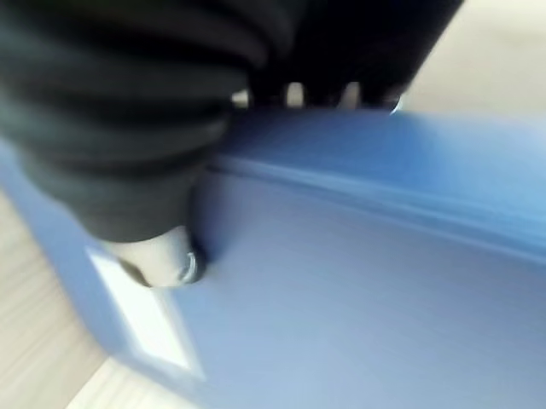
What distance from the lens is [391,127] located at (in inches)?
2.90

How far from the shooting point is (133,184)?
0.202 feet

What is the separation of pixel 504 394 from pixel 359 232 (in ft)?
0.230

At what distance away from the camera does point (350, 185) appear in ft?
0.201

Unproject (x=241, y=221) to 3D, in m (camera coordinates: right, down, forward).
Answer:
(-0.006, 0.002, 0.084)

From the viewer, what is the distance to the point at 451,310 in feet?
0.219

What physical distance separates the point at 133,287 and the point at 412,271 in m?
0.119

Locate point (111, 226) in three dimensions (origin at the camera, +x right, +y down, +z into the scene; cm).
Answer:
(-4.0, 0.3, 7.2)

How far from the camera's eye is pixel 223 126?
64 mm

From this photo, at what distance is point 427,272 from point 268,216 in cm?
4.1

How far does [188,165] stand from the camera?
66 mm

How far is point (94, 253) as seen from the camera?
12.2 centimetres

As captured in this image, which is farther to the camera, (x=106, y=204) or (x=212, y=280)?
(x=212, y=280)

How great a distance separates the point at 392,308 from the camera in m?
0.075

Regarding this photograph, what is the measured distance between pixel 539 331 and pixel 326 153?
65 mm

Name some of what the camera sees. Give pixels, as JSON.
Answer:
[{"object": "blue folder", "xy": [366, 282]}]

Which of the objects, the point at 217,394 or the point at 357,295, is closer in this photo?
the point at 357,295

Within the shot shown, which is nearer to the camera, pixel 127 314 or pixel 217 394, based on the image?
pixel 127 314
